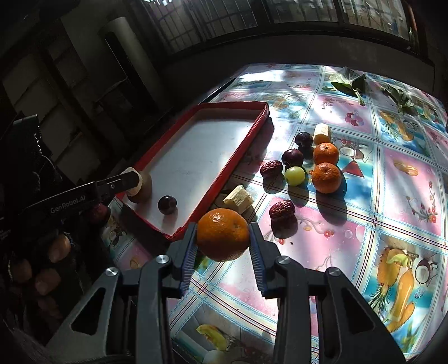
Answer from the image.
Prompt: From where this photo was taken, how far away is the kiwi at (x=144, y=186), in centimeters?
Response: 26.4

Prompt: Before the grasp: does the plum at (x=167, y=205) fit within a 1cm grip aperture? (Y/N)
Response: N

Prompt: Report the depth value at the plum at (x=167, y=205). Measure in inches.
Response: 8.9

